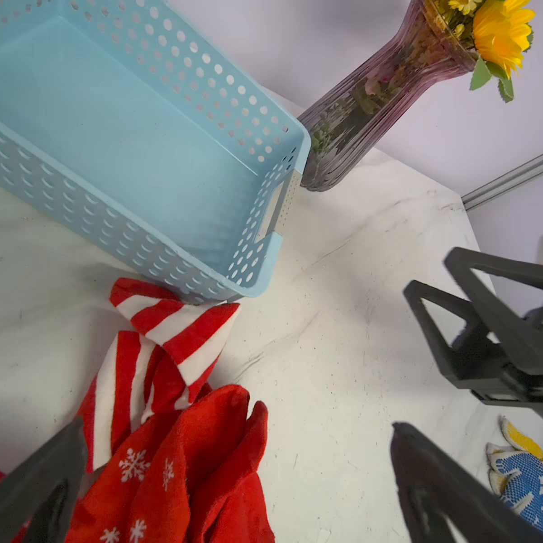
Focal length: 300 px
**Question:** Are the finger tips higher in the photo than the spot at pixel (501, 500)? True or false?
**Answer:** True.

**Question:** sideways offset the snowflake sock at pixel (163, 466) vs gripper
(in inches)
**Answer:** Left by 1.9 in.

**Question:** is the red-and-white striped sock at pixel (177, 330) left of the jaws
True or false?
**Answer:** True.

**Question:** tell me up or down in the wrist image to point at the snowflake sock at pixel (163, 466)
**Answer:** Down.

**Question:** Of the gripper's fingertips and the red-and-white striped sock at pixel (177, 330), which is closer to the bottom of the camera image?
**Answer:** The gripper's fingertips.

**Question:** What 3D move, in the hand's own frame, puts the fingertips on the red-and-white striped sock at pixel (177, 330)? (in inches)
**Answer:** Left by 1.8 in / down by 1.9 in / forward by 4.4 in.

